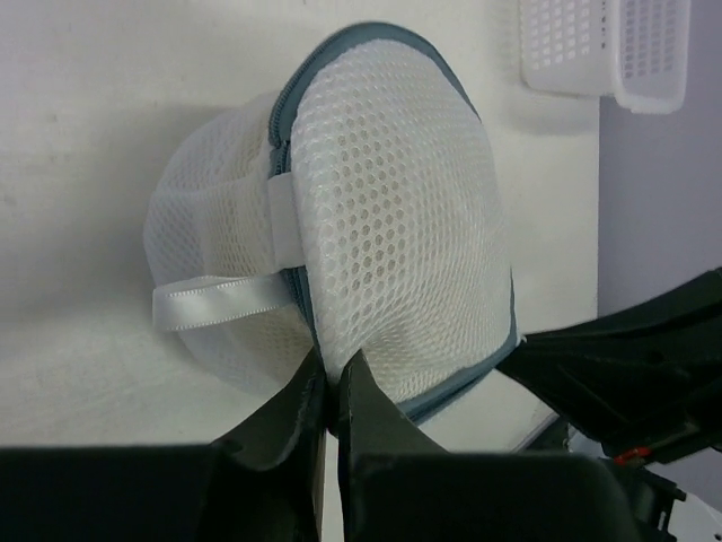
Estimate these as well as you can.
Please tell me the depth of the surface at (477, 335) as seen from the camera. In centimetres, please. 18.6
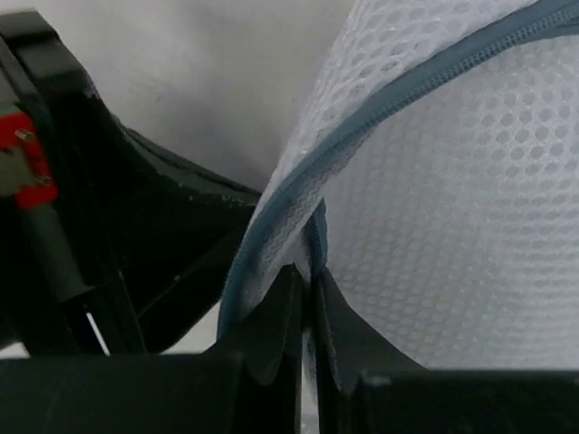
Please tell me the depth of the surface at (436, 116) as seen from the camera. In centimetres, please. 15.8
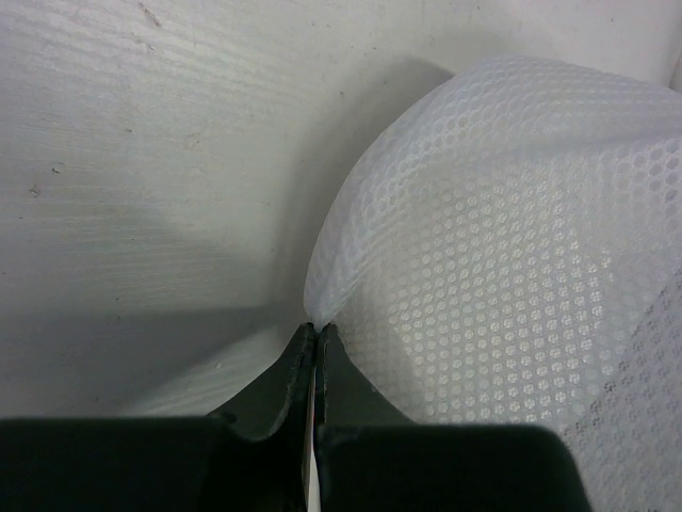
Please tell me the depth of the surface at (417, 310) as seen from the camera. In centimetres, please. 14.8
